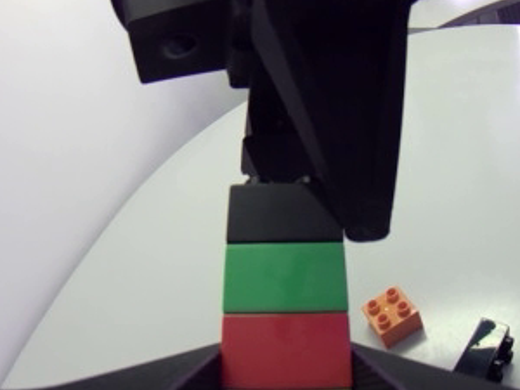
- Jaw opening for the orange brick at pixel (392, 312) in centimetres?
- 2.9 cm.
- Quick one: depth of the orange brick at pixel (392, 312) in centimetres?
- 26.2 cm.
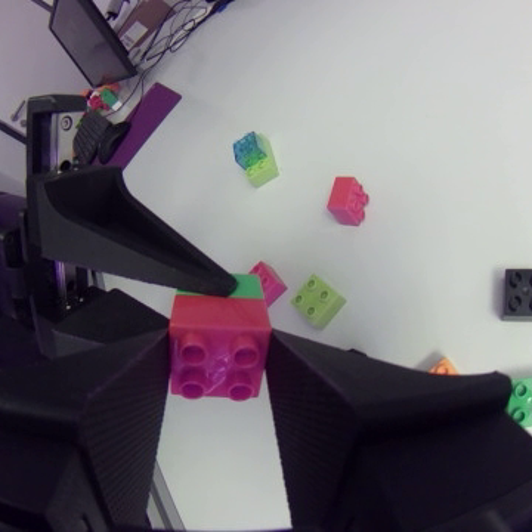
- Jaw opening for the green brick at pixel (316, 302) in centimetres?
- 3.5 cm.
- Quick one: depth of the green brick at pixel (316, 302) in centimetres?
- 25.4 cm.
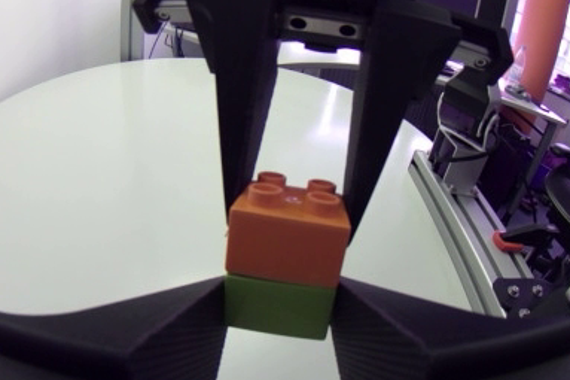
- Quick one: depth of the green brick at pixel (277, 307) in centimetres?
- 9.4 cm.
